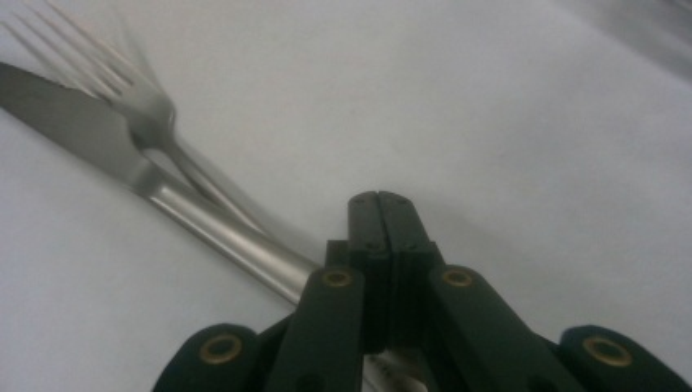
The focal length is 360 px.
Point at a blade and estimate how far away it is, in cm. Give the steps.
Pixel: (70, 118)
Edges: (58, 143), (86, 95)
Size in pixels = √((86 − 58)² + (143 − 95)²) = 56 px
Actual size ≈ 2.0 cm
Depth = focal length × actual size / size in pixels = 360 × 2.0 / 56 = 12.9 cm
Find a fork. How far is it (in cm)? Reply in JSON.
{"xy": [100, 74], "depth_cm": 14.4}
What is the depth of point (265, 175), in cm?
12.3
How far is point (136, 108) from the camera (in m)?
0.128
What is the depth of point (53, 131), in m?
0.121
